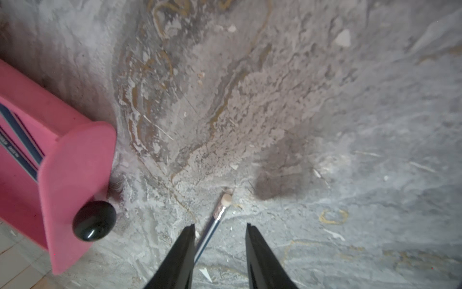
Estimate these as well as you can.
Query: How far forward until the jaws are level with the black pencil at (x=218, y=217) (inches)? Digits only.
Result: 1.0
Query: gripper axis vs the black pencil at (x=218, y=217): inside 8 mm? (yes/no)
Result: No.
